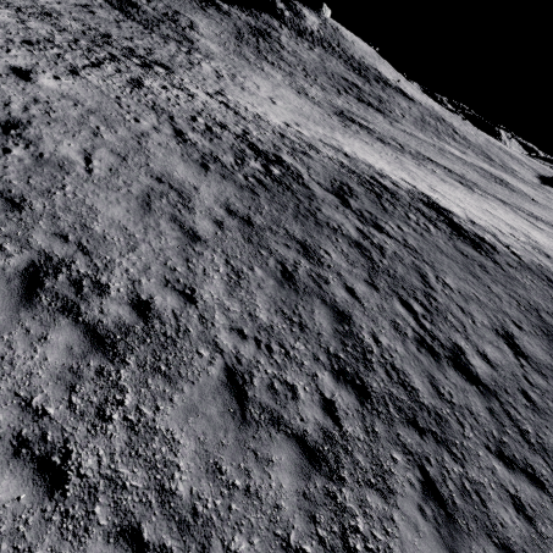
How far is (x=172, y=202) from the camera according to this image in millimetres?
10710

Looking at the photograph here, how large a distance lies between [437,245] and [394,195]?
4573mm

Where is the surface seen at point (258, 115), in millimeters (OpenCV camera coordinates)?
(-1165, -9541, 24109)

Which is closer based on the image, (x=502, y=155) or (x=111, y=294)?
(x=111, y=294)

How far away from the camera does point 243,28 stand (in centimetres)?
5617

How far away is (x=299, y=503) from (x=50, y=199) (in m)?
8.04

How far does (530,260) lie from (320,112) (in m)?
23.9

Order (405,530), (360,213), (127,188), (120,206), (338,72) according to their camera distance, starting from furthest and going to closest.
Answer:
(338,72)
(360,213)
(127,188)
(120,206)
(405,530)

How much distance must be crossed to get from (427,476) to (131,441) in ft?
17.8

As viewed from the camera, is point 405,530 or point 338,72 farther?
point 338,72

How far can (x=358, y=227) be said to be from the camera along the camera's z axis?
1453 centimetres

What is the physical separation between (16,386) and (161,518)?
2.75 m

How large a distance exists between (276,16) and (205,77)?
50.2 meters

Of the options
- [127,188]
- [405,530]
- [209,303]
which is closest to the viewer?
[405,530]

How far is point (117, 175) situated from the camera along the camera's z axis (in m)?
10.6

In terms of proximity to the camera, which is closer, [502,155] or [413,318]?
[413,318]

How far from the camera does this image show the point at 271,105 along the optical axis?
98.2ft

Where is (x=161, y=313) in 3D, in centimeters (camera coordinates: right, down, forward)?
(-225, 73, 748)

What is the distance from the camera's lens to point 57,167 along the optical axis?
9711mm

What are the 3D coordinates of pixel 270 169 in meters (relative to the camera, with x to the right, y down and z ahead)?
(-0.29, -4.23, 15.94)

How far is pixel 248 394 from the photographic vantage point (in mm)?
6878

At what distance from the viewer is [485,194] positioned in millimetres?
33611

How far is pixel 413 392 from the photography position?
8.78 m
